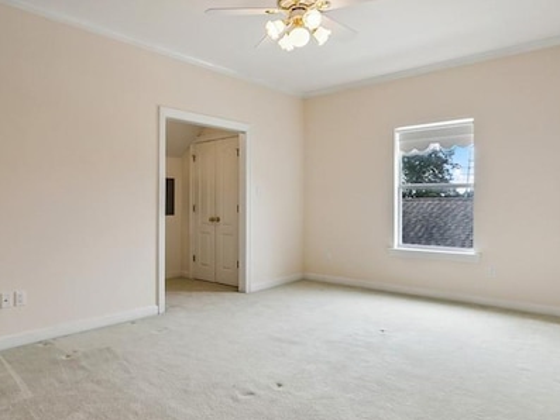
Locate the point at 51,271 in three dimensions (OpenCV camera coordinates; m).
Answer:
(-1.96, 0.53, 3.43)

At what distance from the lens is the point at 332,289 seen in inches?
220

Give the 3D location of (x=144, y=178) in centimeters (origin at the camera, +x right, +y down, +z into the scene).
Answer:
(-139, -32, 418)

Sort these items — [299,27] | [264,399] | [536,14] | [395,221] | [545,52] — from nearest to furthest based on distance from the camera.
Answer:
[264,399] < [299,27] < [536,14] < [545,52] < [395,221]

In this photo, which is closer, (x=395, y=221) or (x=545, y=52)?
(x=545, y=52)

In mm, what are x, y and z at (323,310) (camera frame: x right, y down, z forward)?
(451, 1077, 4510)

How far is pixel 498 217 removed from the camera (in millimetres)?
4743

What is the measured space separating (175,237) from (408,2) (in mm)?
4633

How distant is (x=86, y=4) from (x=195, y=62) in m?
1.48

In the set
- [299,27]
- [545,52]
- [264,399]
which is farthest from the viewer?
[545,52]

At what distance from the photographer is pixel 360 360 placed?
10.2ft

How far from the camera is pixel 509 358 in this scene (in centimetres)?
322

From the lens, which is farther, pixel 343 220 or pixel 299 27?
pixel 343 220

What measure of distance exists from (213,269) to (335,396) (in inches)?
153

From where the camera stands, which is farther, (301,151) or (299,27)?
(301,151)

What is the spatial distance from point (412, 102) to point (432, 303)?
2.44 metres

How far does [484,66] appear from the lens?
481cm

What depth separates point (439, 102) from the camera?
5.13 meters

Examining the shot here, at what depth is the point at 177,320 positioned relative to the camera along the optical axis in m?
4.04

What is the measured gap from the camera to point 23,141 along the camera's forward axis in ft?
10.6

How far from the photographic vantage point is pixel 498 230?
4747 millimetres

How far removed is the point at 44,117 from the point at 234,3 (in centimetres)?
184

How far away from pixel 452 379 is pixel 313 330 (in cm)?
129
